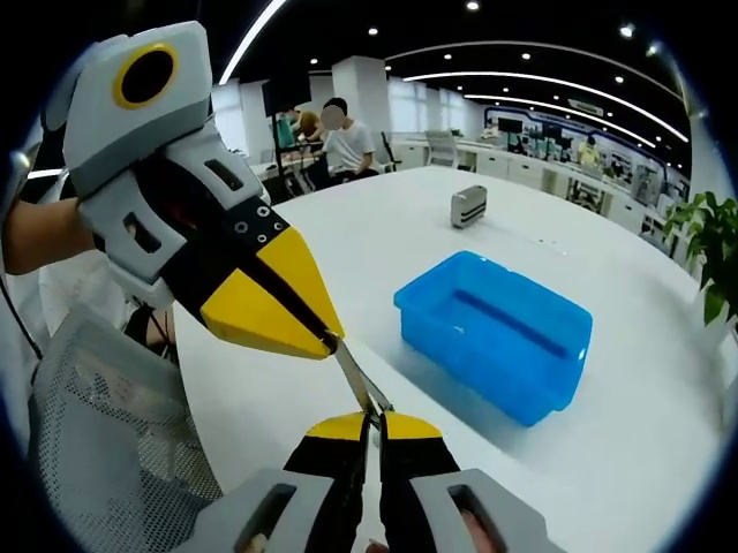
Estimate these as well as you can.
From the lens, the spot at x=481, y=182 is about seventy-seven centimetres away.
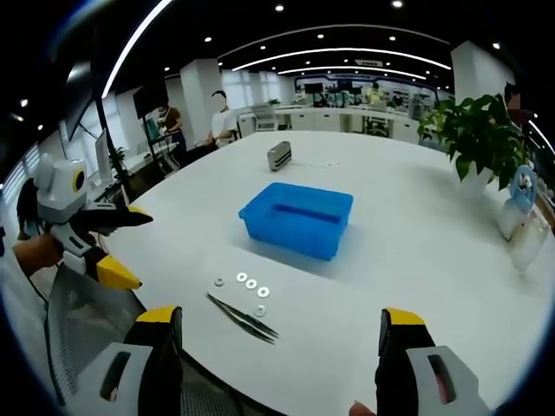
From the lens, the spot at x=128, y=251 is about thirty-four centimetres away.
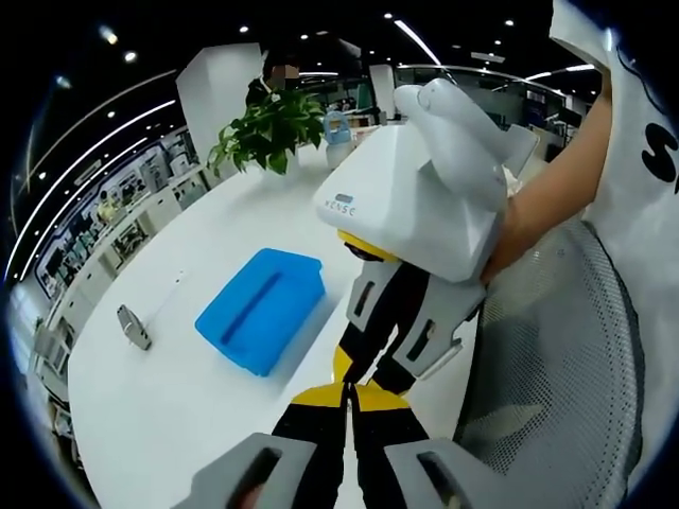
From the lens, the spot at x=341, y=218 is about eight centimetres away.
